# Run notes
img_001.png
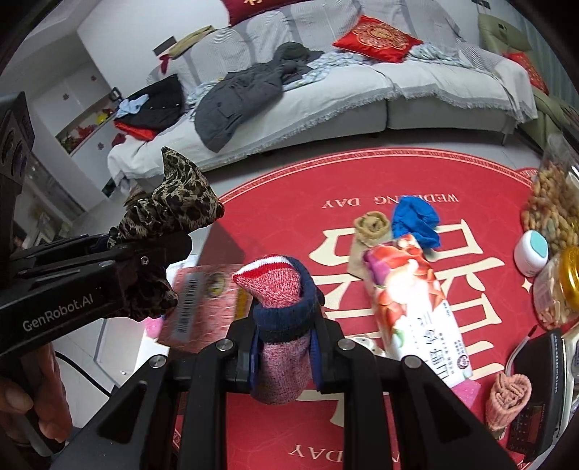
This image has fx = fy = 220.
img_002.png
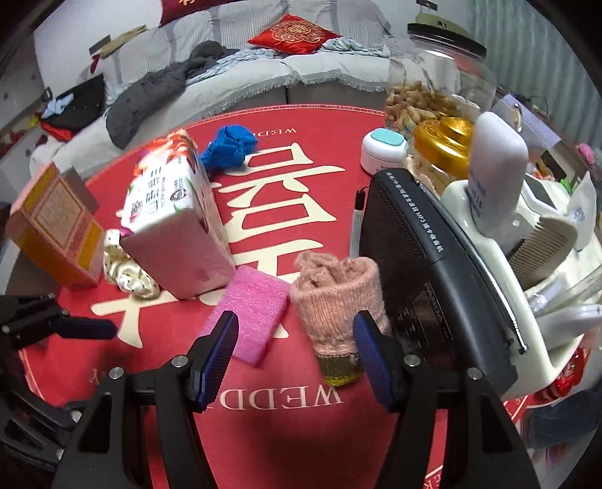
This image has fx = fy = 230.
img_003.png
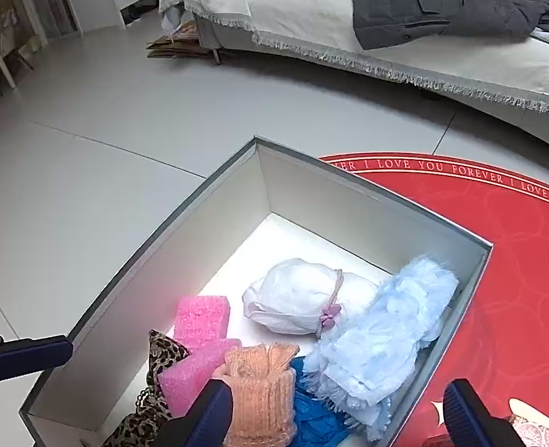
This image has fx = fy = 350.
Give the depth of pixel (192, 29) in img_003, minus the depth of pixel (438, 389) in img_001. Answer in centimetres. 137.4 cm
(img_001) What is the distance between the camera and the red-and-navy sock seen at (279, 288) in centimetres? Around 9.9 cm
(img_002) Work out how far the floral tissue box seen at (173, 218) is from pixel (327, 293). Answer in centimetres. Around 10.0 cm
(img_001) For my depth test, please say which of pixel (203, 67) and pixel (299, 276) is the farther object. Pixel (203, 67)
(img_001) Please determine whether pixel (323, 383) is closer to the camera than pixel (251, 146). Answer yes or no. Yes
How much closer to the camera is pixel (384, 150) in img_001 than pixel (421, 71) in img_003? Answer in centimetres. 49.9 cm
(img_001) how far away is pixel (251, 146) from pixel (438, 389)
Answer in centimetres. Around 119.6 cm
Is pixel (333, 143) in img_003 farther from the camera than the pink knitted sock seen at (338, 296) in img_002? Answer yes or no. Yes
